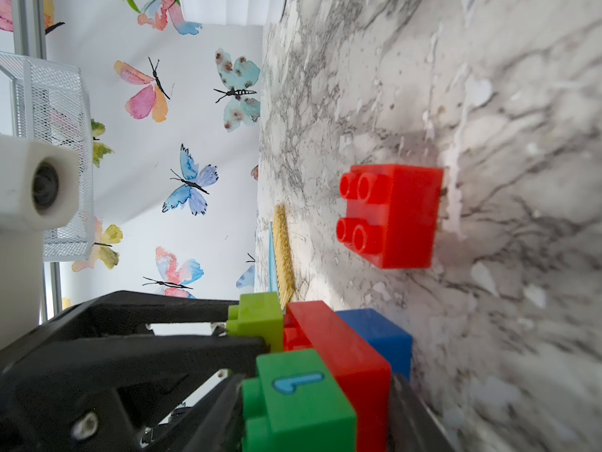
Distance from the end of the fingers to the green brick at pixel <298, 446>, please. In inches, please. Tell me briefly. Close to 1.4 inches.
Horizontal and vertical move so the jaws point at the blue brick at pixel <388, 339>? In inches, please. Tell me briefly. About 1.1 inches to the right and 0.3 inches up.
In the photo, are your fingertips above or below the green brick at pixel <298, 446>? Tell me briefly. The fingertips appear above the green brick at pixel <298, 446> in the photo.
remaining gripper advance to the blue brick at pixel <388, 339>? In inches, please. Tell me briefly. Still 0.6 inches.
